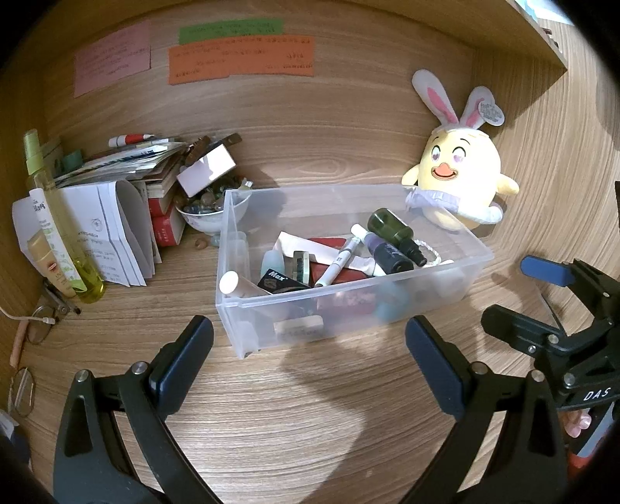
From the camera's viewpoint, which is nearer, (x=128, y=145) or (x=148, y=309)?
(x=148, y=309)

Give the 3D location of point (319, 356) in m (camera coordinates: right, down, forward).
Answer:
(0.008, 0.092, 0.192)

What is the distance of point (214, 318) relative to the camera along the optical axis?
0.703 feet

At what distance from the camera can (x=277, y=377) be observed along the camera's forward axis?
174 mm

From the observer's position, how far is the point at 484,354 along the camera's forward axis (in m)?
0.183

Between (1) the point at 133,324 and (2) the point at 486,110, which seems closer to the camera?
(1) the point at 133,324

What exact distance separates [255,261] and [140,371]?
0.220 m

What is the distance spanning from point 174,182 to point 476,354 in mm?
402

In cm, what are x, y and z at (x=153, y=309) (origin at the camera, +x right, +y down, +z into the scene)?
(-16.9, 6.4, 21.1)

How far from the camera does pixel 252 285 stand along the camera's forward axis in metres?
0.155

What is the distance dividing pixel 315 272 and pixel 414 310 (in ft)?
0.357

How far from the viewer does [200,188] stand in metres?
0.268

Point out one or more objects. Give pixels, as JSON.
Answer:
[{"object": "clear bin", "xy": [348, 302]}]

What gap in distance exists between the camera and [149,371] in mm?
62

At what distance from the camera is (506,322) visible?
93mm

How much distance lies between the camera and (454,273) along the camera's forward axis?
7.41 inches

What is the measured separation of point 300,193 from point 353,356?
18.6cm

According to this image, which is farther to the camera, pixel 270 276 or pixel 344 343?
pixel 270 276
